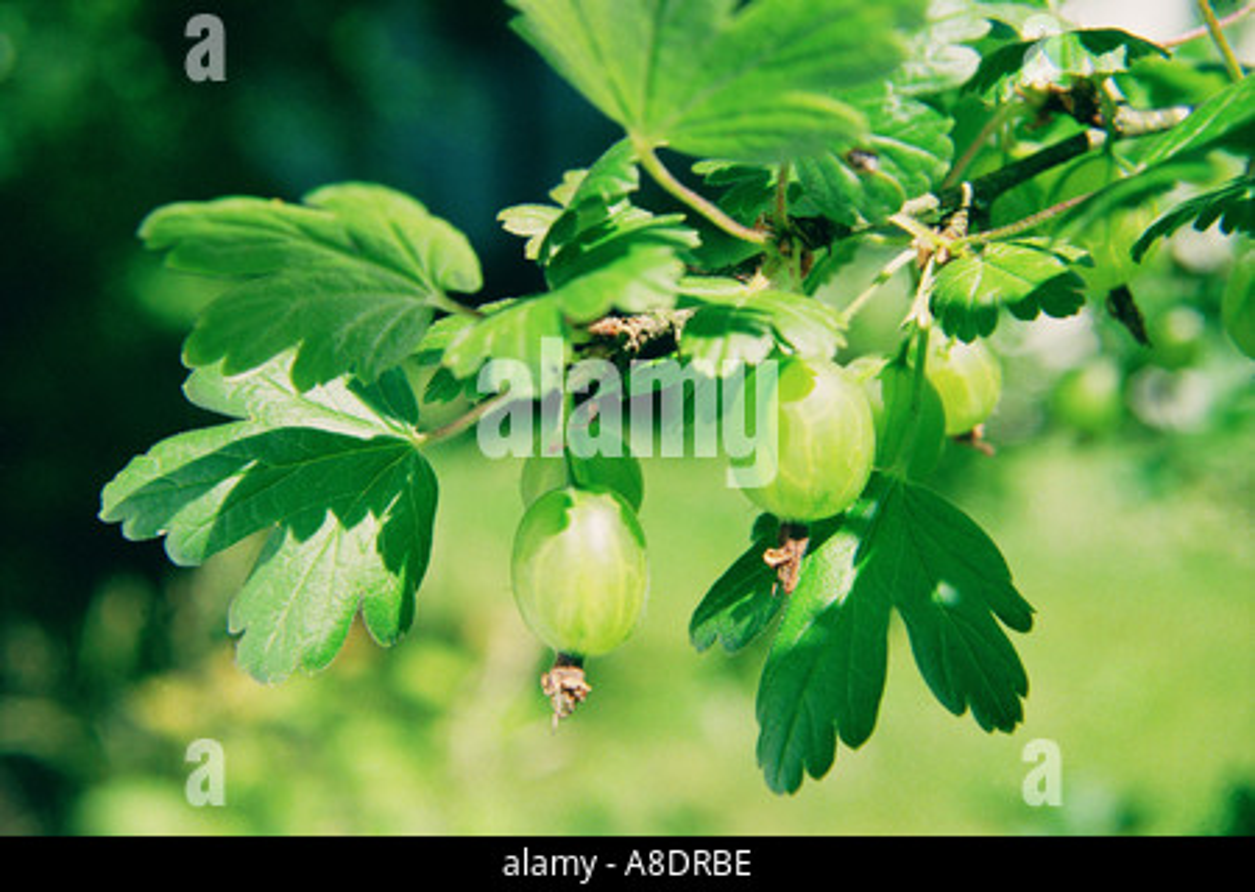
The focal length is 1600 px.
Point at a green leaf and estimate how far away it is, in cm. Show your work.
Position in the image: (316, 277)
Opposite edges: (149, 246), (478, 282)
Span in the image = sqrt((478 - 149)^2 + (282 - 246)^2) = 331 px
True span: about 3.6 cm
Distance from the camera = focal length * true span / span in the image = 1600 * 3.6 / 331 = 17.4 cm
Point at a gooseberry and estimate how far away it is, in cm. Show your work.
Position in the image: (581, 570)
Opposite edges: (575, 489), (587, 656)
Span in the image = sqrt((587 - 575)^2 + (656 - 489)^2) = 167 px
True span: about 1.9 cm
Distance from the camera = focal length * true span / span in the image = 1600 * 1.9 / 167 = 18.2 cm
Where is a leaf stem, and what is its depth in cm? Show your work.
Position in the image: (1024, 221)
Opposite edges: (955, 246), (1097, 193)
Span in the image = sqrt((1097 - 955)^2 + (246 - 193)^2) = 152 px
True span: about 1.8 cm
Distance from the camera = focal length * true span / span in the image = 1600 * 1.8 / 152 = 18.9 cm
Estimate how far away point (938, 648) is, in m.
0.208
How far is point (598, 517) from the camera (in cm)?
18.6
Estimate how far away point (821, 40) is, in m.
0.157
